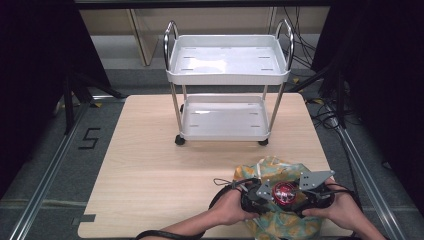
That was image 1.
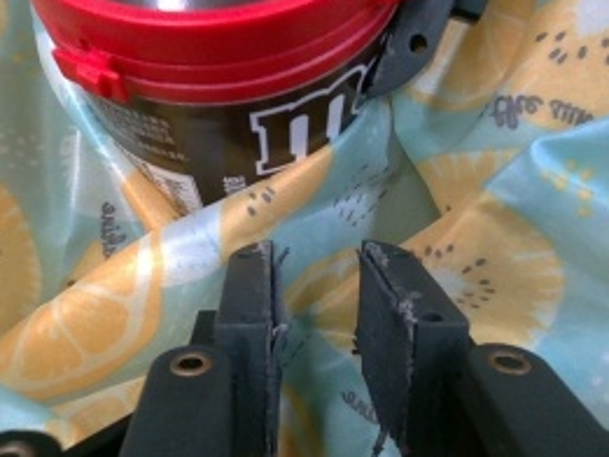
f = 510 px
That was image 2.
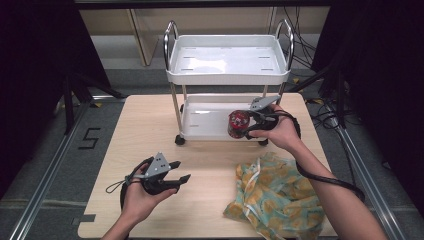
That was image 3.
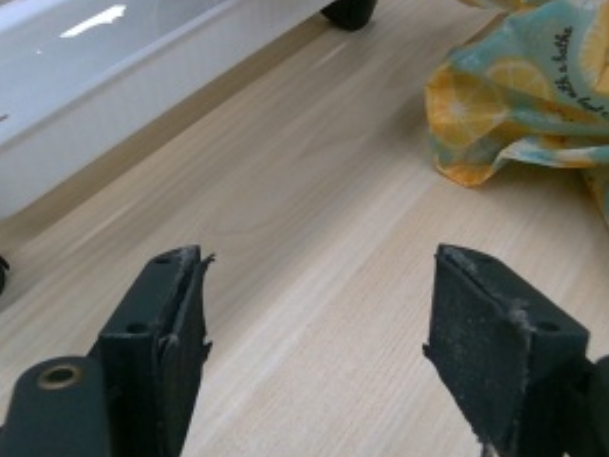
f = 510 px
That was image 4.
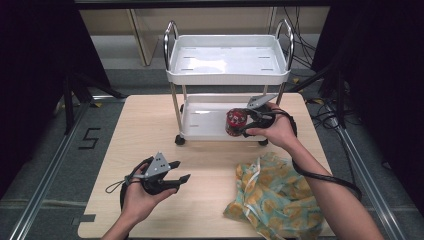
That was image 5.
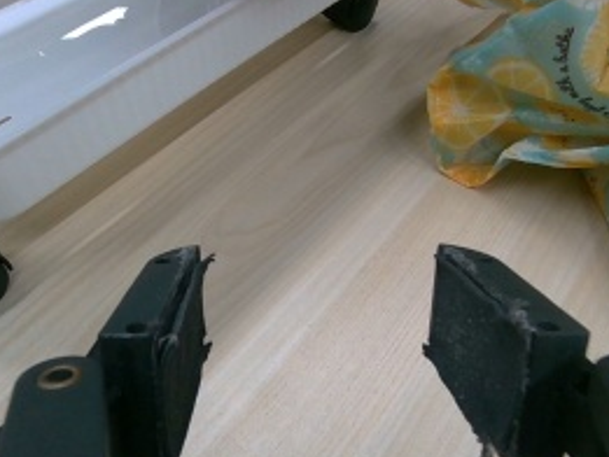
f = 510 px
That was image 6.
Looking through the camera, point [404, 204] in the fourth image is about 26.8 cm away.
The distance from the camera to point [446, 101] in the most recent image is 26.0 cm.
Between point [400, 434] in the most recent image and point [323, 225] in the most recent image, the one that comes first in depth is point [400, 434] in the most recent image.
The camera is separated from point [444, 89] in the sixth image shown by 26.0 cm.
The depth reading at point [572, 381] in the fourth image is 7.3 cm.
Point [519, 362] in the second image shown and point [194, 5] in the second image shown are 7.4 cm apart.
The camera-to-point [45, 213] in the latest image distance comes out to 26.7 cm.
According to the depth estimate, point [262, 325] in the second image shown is 7.5 cm from the camera.
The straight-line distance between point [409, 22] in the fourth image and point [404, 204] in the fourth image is 18.9 cm.
